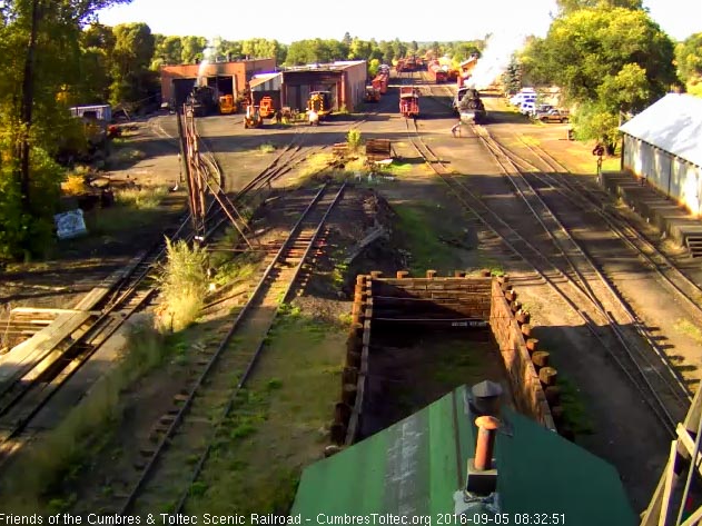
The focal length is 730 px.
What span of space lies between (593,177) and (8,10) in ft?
68.9

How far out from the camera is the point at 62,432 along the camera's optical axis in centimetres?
982

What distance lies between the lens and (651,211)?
20.8m

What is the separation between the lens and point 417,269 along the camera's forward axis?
57.8ft

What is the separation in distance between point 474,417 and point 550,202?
2040cm

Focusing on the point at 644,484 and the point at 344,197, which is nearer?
the point at 644,484

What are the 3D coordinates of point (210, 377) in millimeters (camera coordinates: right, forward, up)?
(-2150, 11233, -1757)

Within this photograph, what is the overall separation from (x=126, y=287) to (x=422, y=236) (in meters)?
8.07

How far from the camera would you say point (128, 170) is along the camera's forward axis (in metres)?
32.1

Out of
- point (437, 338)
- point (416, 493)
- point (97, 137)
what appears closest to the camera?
point (416, 493)

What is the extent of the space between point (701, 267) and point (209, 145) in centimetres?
2774

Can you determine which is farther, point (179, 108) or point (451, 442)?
point (179, 108)

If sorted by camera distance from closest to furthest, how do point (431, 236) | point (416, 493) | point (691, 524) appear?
point (691, 524)
point (416, 493)
point (431, 236)

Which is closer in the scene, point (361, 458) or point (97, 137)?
point (361, 458)

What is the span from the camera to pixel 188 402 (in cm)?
1026

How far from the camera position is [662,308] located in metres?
14.4

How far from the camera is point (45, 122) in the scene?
2034 cm

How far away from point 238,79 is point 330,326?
169 ft

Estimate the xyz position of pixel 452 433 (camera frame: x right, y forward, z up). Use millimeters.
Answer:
(624, 4520, -1050)

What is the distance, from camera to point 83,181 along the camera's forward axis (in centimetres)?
2691

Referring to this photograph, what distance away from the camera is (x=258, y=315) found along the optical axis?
13764 mm

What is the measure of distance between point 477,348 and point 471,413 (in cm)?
802

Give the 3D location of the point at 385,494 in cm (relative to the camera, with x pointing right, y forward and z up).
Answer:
(21, 444, -140)
